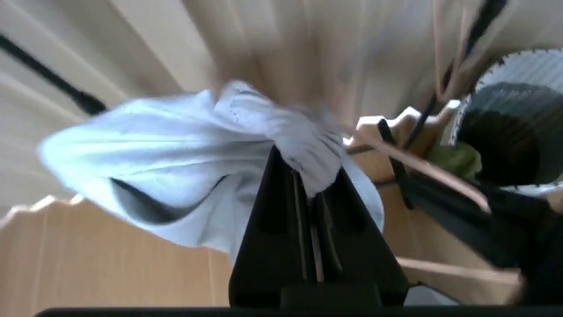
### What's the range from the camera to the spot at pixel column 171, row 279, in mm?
1085

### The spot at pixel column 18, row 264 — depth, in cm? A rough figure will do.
121

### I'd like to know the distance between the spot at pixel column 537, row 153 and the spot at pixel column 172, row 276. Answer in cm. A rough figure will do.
132

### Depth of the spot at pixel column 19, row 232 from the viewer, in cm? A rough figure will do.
126

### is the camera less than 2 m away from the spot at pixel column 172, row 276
Yes

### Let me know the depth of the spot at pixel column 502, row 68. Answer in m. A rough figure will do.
0.77

